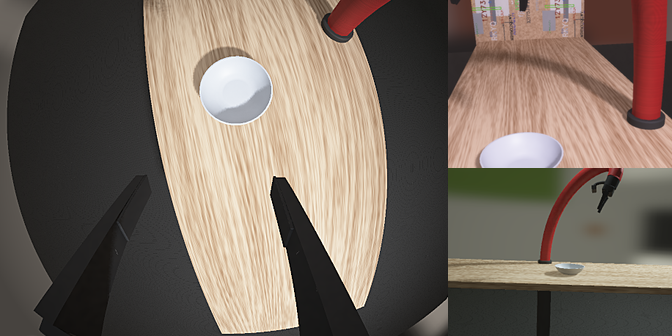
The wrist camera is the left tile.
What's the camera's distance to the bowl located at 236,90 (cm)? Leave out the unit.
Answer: 38.0
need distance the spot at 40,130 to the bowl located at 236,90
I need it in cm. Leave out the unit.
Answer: 278.6
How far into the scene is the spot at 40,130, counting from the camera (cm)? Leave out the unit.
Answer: 154.8
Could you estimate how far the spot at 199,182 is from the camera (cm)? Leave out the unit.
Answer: 42.8
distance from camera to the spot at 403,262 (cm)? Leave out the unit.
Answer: 118.1
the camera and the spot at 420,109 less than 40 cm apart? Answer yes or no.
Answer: No.
